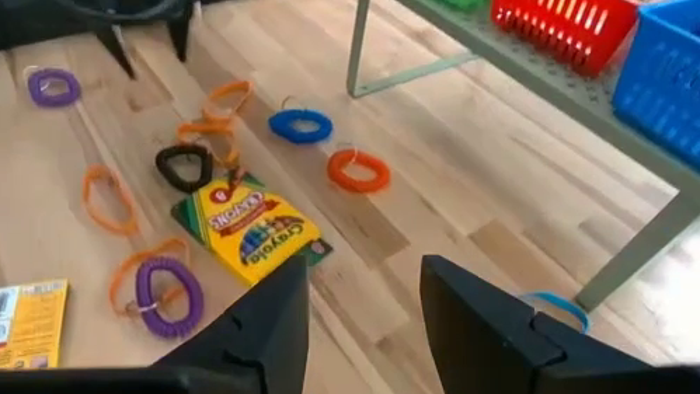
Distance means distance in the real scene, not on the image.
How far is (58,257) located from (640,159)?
39.2 cm

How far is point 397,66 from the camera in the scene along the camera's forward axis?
545 mm

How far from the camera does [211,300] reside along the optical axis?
1.032 feet

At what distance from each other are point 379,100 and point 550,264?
0.24 metres

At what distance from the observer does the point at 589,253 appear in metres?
0.38

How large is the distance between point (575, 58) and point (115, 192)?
36.2cm

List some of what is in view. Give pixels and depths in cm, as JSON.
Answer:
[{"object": "yellow-and-green crayon box", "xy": [247, 227], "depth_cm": 34.8}]

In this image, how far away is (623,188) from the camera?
437 millimetres

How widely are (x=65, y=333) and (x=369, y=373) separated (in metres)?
0.20

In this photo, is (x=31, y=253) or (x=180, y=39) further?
(x=180, y=39)

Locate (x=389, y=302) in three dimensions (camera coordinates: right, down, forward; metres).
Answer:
(0.028, 0.076, 0.331)

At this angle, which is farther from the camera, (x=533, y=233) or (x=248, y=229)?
(x=533, y=233)

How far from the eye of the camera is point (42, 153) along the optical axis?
1.278 feet

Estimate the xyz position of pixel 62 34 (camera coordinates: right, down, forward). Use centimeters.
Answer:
(-33.9, -19.2, 51.1)

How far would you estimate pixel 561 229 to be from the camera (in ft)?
1.30

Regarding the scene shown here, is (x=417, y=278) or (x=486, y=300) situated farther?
(x=417, y=278)

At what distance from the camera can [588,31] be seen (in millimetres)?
282

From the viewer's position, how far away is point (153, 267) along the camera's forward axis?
12.13 inches
